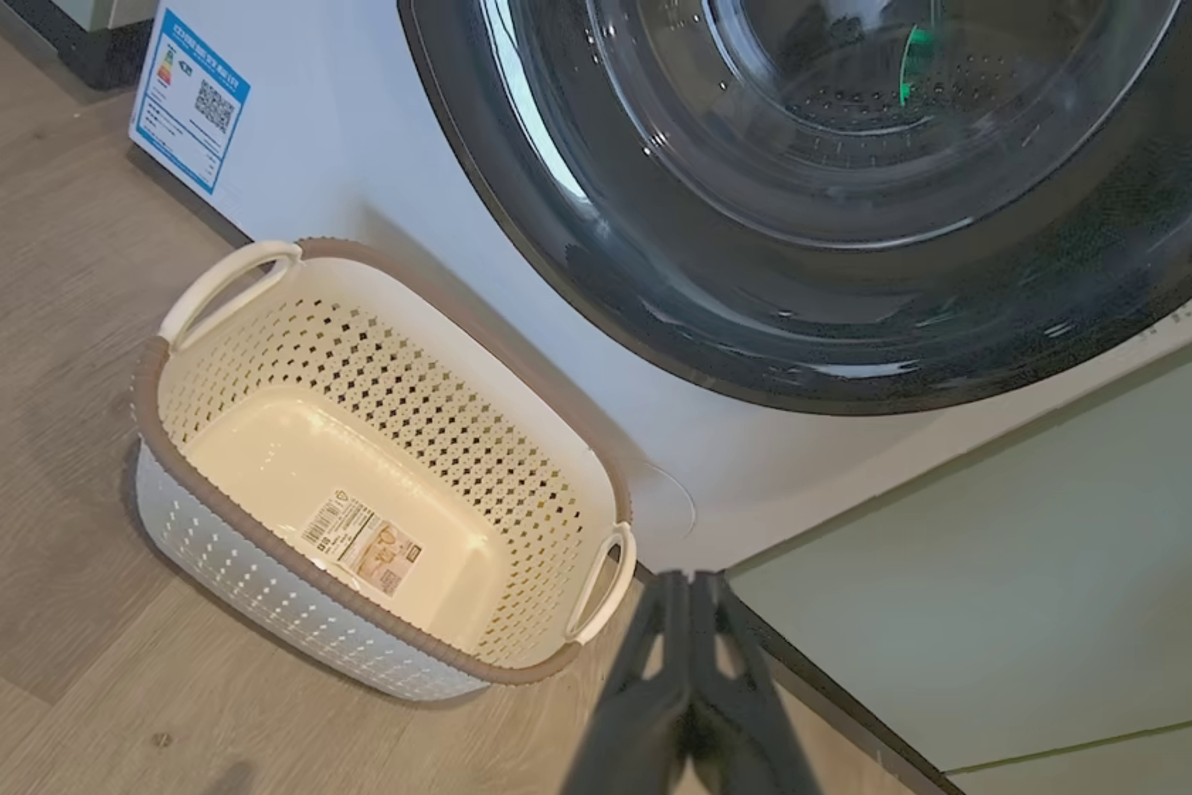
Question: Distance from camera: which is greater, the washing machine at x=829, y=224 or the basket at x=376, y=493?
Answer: As for the washing machine at x=829, y=224 and the basket at x=376, y=493, the farther away is the basket.

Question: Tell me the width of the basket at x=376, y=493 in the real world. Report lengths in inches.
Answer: The span of the basket at x=376, y=493 from edge to edge is 11.8 inches.

